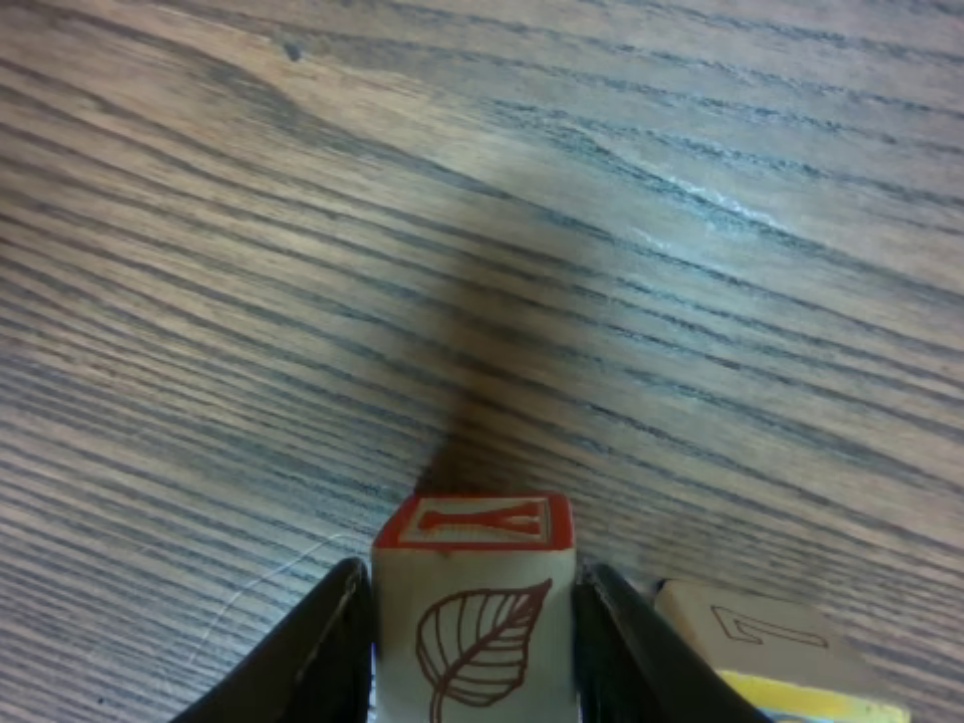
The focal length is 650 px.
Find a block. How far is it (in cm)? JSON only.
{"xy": [472, 553], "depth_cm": 8.6}
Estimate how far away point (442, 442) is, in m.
0.122
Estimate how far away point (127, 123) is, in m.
0.123
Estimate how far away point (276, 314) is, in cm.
12.3
